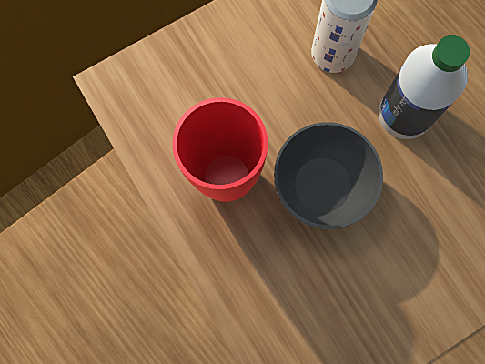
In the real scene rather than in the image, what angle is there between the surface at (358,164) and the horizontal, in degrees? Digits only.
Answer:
56
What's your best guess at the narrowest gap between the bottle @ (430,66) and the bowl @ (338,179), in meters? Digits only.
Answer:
0.045
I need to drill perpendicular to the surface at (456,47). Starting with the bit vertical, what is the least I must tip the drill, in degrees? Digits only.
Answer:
0
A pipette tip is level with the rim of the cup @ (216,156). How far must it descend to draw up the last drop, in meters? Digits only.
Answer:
0.134
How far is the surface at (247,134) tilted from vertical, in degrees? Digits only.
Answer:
6
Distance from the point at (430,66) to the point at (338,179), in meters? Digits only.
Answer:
0.170
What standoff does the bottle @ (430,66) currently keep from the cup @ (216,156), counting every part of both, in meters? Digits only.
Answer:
0.148
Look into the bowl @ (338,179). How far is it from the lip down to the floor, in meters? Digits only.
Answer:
0.051
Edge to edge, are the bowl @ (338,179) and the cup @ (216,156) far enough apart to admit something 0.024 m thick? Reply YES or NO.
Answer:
NO.
